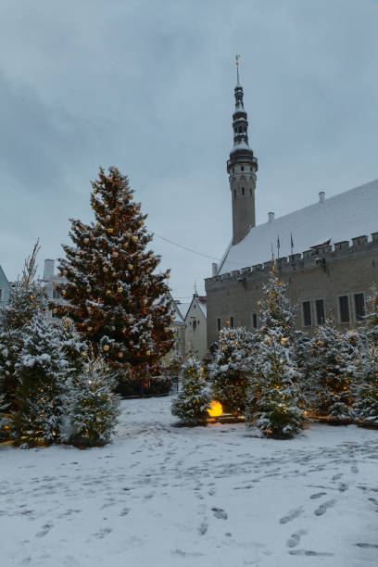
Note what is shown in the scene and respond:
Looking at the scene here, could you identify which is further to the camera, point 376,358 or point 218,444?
point 376,358

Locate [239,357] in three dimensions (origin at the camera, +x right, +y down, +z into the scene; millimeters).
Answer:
(1510, 2202, 11469)

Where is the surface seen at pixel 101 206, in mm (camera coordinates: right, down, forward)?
(-4390, -3879, 19234)

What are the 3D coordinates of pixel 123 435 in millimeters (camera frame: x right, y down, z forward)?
(-1586, 3700, 9312)

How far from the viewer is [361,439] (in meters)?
8.53

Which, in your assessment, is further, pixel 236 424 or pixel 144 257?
pixel 144 257

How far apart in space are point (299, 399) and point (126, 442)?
184 inches

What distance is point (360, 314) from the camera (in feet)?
92.8

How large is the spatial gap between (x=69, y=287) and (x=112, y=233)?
3359 mm

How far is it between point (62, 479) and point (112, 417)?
250cm

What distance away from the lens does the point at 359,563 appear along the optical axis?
3.29 m

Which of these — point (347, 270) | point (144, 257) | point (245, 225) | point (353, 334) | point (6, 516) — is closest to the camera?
point (6, 516)

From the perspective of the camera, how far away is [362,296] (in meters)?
28.6

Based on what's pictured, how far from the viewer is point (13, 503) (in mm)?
4867

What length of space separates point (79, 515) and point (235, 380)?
7.42 metres

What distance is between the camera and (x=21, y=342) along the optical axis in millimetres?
9422

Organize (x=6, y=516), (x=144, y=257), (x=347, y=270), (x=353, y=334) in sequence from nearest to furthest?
1. (x=6, y=516)
2. (x=353, y=334)
3. (x=144, y=257)
4. (x=347, y=270)

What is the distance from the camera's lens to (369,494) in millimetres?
4902

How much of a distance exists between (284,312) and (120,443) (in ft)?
26.3

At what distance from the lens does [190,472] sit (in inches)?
242

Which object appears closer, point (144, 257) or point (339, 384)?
point (339, 384)

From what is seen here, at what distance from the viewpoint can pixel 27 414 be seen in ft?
27.2

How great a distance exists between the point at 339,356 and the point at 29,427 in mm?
8182
